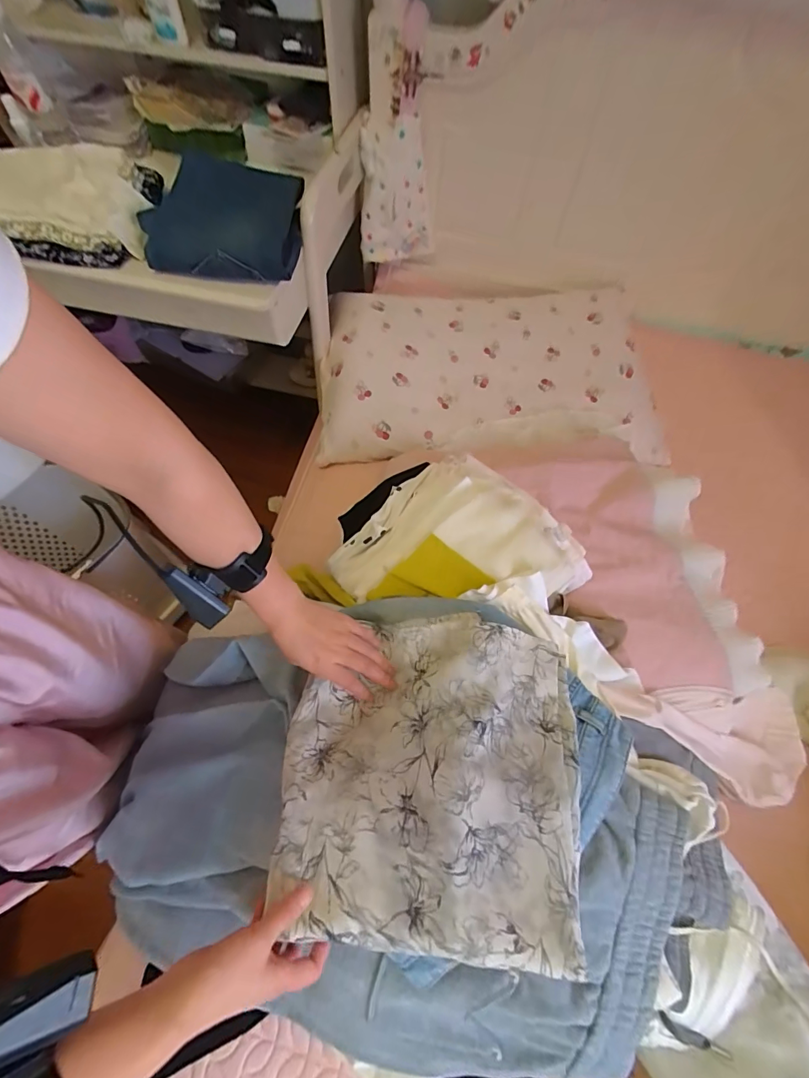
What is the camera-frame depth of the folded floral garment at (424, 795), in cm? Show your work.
Edges: (456, 613), (456, 964)
Real size across the line of sight: about 35.0 cm
Size in pixels = 964 - 613 = 351 px
Focal length: about 440 px
Distance = focal length * real size / size in pixels = 440 * 35.0 / 351 = 43.9 cm
